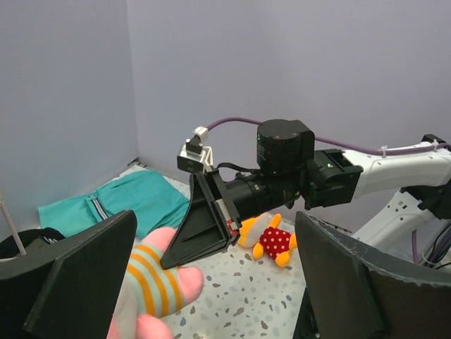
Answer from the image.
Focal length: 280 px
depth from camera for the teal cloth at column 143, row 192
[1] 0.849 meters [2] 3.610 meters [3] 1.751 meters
1

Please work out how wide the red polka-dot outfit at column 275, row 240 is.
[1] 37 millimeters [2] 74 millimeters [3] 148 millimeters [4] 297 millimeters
2

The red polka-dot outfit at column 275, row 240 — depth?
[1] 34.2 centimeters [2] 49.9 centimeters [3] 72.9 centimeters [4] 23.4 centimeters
3

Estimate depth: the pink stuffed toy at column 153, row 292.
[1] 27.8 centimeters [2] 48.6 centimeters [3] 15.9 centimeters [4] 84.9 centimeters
1

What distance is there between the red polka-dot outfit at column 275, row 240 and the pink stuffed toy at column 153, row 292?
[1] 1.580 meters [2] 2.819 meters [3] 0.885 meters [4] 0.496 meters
4

